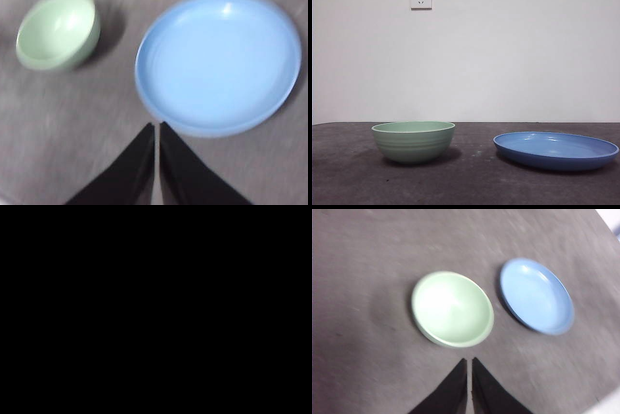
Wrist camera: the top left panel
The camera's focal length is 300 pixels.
Of the blue plate at pixel x=218, y=62 and the green bowl at pixel x=58, y=30, which is nearer to your fingertips?
the blue plate
